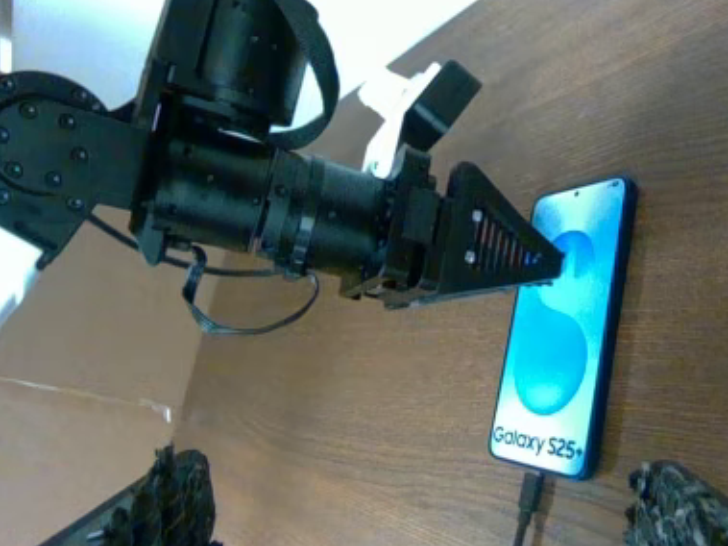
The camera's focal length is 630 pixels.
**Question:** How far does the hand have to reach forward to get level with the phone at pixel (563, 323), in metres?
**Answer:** 0.218 metres

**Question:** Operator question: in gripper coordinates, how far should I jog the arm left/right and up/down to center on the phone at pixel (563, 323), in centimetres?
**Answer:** Right: 6.9 centimetres, down: 10.0 centimetres

